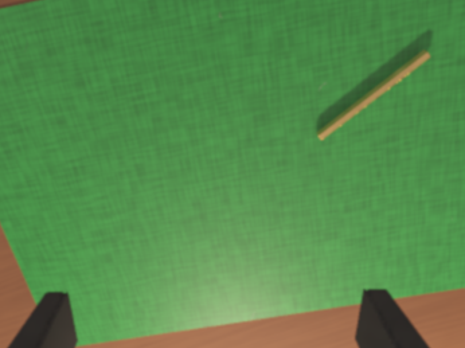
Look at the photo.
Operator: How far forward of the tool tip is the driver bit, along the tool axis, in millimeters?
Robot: 134 mm.
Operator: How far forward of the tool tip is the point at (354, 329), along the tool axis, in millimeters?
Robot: 139 mm.
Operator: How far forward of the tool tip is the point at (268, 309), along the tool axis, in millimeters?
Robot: 137 mm.
